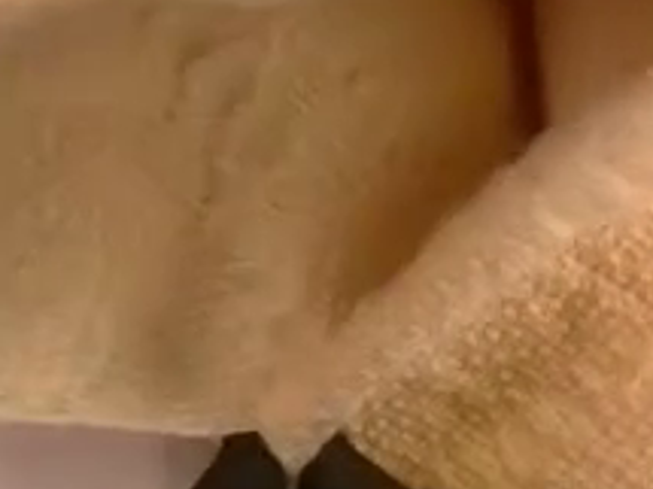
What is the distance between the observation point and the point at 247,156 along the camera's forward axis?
0.414 ft

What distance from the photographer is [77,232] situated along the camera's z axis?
12.3 cm

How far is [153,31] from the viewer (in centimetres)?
12.2

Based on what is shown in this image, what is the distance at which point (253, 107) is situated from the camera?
0.126 m

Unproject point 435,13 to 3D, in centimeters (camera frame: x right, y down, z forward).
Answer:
(1.3, -2.9, 13.1)

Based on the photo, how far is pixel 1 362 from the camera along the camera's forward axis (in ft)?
0.405

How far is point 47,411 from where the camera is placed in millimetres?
125

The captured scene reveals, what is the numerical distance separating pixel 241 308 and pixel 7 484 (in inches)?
1.63

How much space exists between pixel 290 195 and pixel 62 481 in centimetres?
5.0

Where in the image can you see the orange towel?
[320, 408]

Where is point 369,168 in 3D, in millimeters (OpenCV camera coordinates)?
(5, -9, 129)

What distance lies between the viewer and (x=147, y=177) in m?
0.124

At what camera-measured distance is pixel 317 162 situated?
128 mm
